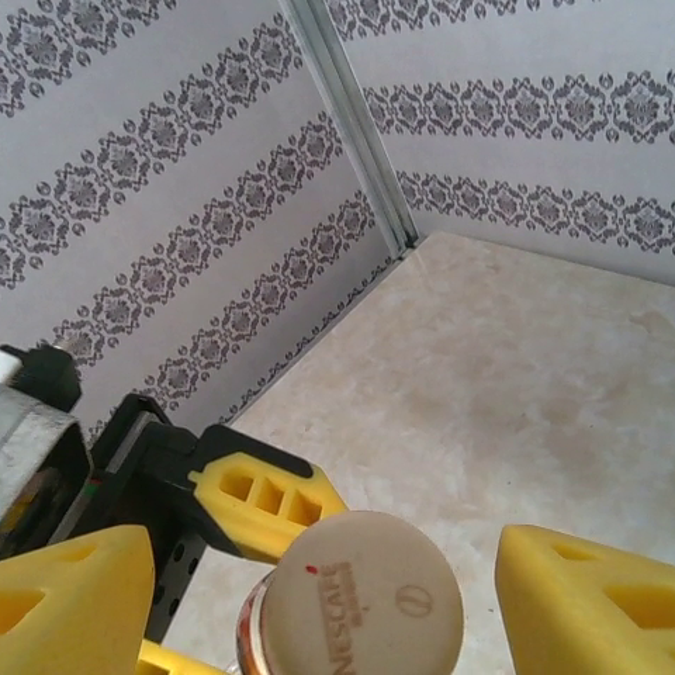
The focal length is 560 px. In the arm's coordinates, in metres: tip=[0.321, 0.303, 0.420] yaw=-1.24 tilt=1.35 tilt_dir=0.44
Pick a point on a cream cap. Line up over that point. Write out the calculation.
Cream cap: pixel (364, 591)
Going straight down, the gripper lands: below the picture
Error right in the picture ≈ 0.005 m
Error up in the picture ≈ -0.006 m, ignoring height (the point only appears above the landing spot because of the viewpoint)
Picture right, in the arm's axes = (cos(yaw), sin(yaw)) = (cos(-1.24), sin(-1.24)) = (0.325, -0.946)
Picture up, in the arm's axes = (-sin(yaw), cos(yaw)) = (0.946, 0.325)
Move = error right × picture right + error up × picture up = 0.005 × (0.325, -0.946) + (-0.006) × (0.946, 0.325) = (-0.004, -0.007) m
New position = tip + move = (0.321, 0.303) + (-0.004, -0.007) = (0.317, 0.296) m
Distance to move = √((-0.004)² + (-0.007)²) = 0.008 m
Lined up before the move (within 0.02 m)? 0.008 < 0.02, so yes
